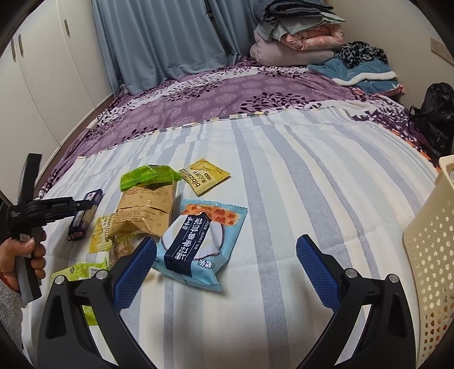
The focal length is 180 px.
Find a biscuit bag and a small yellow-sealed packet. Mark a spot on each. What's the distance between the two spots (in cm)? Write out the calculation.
Biscuit bag: at (197, 243), depth ~ 14.8 cm
Small yellow-sealed packet: at (202, 176), depth ~ 24.7 cm
Offset in the image plane ~ 6.7 cm
Depth offset = 24.7 - 14.8 = 9.9 cm
Straight-line distance = sqrt(offset in the image plane**2 + depth offset**2) = sqrt(6.7**2 + 9.9**2) = 12.0 cm
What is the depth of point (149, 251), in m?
0.098
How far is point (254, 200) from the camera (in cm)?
21.1
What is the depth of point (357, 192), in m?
0.180
